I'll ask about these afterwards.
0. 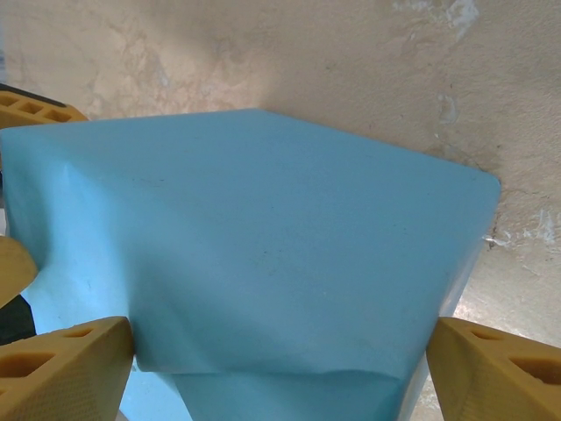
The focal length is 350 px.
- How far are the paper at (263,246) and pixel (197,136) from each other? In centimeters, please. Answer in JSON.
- {"estimate_cm": 7.8}
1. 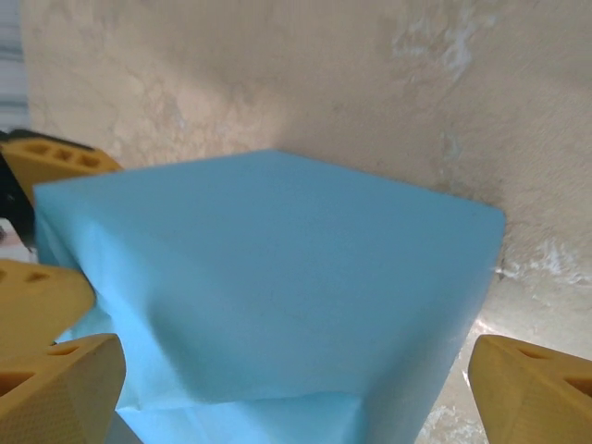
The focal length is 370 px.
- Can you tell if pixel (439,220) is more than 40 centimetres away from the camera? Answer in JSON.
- {"estimate": false}
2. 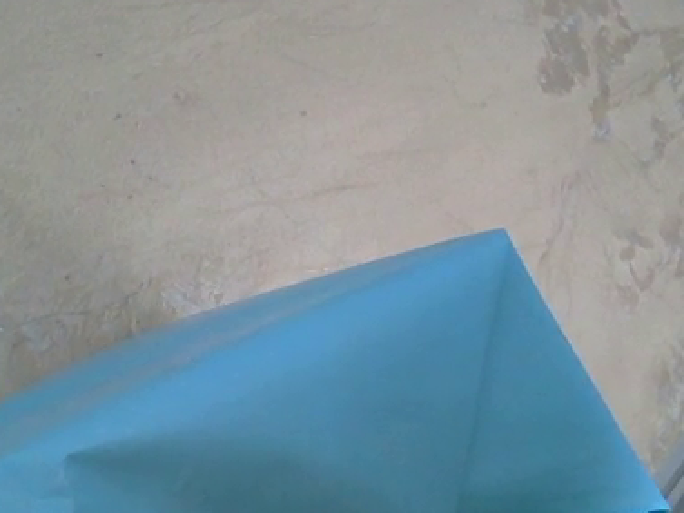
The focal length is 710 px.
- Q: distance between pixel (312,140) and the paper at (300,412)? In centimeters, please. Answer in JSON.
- {"estimate_cm": 22.3}
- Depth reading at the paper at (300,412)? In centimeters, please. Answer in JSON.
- {"estimate_cm": 9.9}
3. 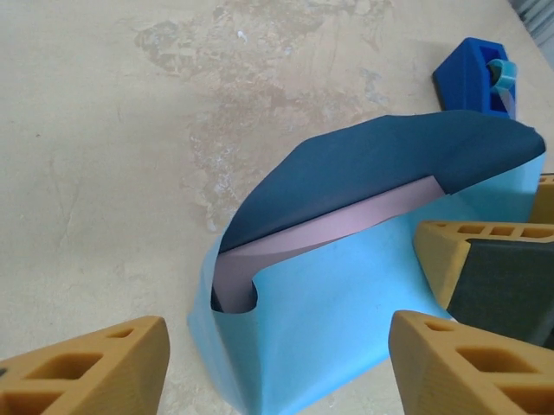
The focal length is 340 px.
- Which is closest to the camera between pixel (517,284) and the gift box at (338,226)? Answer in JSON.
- {"estimate": "pixel (517,284)"}
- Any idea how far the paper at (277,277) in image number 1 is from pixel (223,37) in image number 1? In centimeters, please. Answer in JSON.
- {"estimate_cm": 22.2}
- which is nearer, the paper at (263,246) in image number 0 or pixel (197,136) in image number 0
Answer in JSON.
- {"estimate": "paper at (263,246) in image number 0"}
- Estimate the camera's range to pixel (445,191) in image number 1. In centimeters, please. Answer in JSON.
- {"estimate_cm": 19.4}
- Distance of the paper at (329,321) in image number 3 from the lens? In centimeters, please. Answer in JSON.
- {"estimate_cm": 14.3}
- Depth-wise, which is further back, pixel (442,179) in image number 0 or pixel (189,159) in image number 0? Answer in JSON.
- {"estimate": "pixel (442,179) in image number 0"}
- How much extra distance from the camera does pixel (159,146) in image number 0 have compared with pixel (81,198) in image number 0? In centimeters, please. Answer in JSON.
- {"estimate_cm": 2.9}
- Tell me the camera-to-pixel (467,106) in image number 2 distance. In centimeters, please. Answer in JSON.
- {"estimate_cm": 38.3}
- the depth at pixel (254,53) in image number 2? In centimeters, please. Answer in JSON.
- {"estimate_cm": 29.9}
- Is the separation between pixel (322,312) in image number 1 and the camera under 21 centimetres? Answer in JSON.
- {"estimate": true}
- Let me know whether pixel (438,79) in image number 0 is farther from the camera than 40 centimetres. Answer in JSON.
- {"estimate": false}
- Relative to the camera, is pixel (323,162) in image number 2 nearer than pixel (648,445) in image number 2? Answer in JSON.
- {"estimate": true}
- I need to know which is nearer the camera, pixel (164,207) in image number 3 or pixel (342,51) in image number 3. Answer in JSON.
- {"estimate": "pixel (164,207) in image number 3"}
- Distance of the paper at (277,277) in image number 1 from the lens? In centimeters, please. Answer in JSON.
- {"estimate_cm": 10.5}
